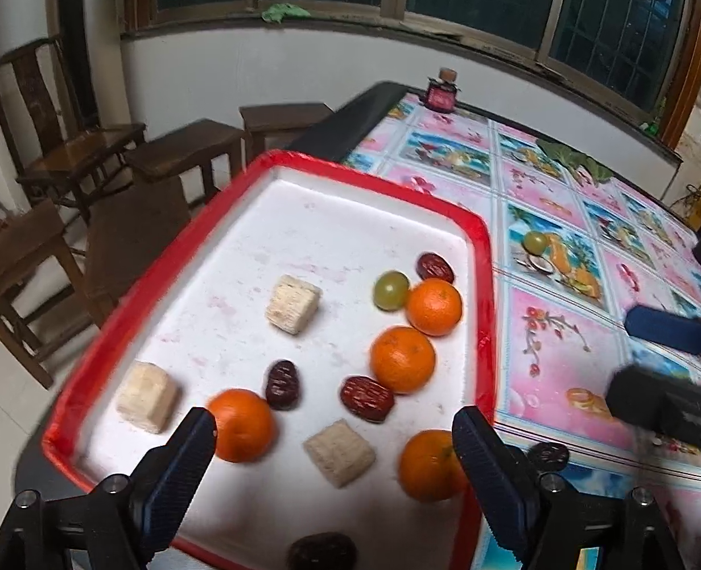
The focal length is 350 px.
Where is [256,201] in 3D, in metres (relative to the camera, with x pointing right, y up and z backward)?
(-0.081, 0.074, -0.295)

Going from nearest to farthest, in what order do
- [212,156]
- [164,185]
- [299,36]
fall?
[164,185]
[212,156]
[299,36]

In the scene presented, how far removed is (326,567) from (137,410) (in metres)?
0.111

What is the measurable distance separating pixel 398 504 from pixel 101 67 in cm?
193.9

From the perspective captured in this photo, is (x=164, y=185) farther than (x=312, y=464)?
Yes

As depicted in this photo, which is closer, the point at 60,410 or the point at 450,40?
the point at 60,410

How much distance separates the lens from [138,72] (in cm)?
137.8

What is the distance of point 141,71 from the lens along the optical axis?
1.374m

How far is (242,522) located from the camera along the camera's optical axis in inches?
5.12

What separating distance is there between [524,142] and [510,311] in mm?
504

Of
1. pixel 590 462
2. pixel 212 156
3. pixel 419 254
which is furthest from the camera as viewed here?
pixel 212 156

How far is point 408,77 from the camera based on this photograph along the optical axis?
1.235 m

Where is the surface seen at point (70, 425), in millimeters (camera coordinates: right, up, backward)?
(-141, -68, -124)

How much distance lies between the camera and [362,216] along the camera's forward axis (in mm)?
305

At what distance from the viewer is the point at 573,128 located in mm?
1138

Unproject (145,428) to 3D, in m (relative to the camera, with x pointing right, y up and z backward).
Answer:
(-0.104, -0.071, -0.146)

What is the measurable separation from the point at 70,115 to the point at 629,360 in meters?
1.957

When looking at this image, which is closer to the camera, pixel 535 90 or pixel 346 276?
pixel 346 276

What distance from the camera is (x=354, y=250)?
0.886ft

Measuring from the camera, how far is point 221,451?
0.436ft

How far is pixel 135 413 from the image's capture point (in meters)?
0.135

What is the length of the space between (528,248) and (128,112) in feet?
6.460

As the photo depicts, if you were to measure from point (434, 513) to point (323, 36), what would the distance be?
5.092 feet
